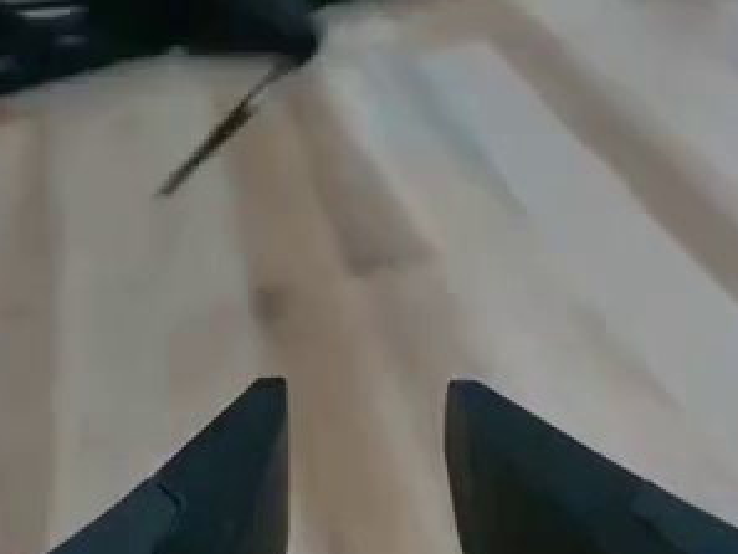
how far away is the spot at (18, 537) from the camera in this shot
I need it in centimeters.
around 26.8 cm
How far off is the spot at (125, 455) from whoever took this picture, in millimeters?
around 289 mm
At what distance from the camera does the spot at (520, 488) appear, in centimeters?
around 8.0 cm
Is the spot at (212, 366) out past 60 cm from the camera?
no
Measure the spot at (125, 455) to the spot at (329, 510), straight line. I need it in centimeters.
around 8.1 cm
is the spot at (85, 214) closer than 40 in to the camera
yes
